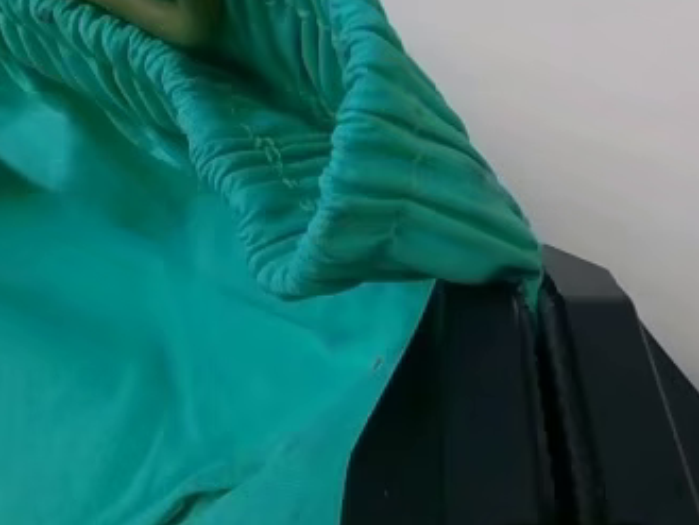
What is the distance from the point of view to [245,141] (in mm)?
81

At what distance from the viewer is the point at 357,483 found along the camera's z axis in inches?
2.54

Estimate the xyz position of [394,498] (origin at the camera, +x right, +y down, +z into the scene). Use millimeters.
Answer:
(3, 17, 63)

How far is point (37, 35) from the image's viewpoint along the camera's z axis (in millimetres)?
93

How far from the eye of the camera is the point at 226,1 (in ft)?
0.26

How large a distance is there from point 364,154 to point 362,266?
0.035ft

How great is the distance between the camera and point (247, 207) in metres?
0.08

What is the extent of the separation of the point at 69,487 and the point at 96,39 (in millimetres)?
90

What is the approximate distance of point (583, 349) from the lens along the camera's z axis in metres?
0.07

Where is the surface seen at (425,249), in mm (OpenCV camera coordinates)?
(7, -1, 74)

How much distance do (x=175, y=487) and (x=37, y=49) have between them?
70mm

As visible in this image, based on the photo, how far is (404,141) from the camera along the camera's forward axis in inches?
2.78

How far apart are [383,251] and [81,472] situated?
0.317ft

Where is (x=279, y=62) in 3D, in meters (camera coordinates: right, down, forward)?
(-0.007, -0.019, 0.081)

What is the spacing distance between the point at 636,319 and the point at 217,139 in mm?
42

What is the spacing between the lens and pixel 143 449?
5.62 inches

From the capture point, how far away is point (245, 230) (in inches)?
3.12
